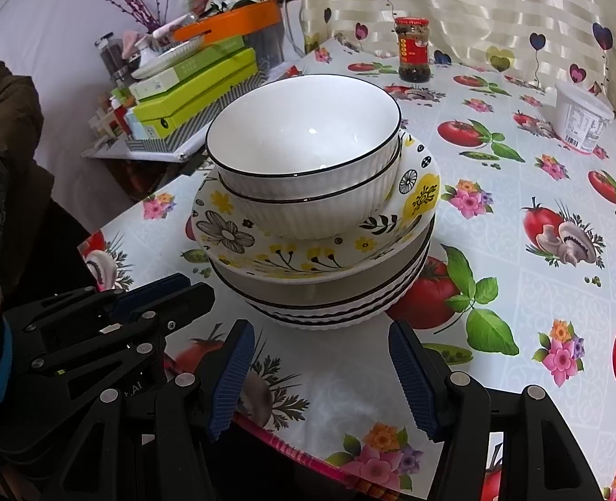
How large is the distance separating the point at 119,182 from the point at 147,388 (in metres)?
1.16

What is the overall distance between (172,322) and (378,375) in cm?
13.9

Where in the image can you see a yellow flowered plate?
[230, 231]

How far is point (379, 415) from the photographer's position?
15.8cm

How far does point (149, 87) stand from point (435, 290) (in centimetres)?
59.2

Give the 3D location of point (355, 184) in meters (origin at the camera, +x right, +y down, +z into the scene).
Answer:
(0.023, -0.033, 0.132)

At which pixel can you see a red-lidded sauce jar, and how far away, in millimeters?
[414,50], 384 millimeters

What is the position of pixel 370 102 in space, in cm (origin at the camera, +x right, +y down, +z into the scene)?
(4.2, -10.0, 16.4)

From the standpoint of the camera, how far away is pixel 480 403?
2.29 inches

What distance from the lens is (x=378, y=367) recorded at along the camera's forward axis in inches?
7.05

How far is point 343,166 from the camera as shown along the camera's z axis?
11.9 centimetres

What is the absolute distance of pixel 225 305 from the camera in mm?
240

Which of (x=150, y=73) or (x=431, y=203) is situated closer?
(x=431, y=203)

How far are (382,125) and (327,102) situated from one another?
51 mm

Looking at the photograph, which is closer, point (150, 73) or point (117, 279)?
point (117, 279)

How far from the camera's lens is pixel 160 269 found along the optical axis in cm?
28.7

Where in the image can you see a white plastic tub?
[582, 117]

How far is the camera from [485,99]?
36.7cm

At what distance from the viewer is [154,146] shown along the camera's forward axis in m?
0.48

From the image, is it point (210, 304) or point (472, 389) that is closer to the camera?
point (472, 389)
